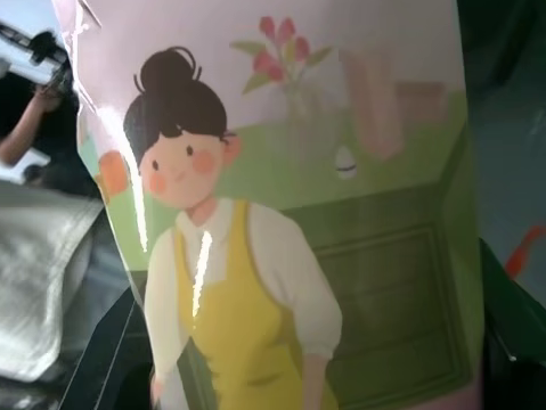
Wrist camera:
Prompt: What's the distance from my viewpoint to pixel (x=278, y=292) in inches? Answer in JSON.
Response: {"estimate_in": 2.4}

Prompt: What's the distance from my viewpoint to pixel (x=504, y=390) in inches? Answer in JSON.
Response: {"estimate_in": 2.5}

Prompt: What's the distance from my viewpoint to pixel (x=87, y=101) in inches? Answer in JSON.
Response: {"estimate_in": 2.5}

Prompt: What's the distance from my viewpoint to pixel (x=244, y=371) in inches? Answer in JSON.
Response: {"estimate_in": 2.3}

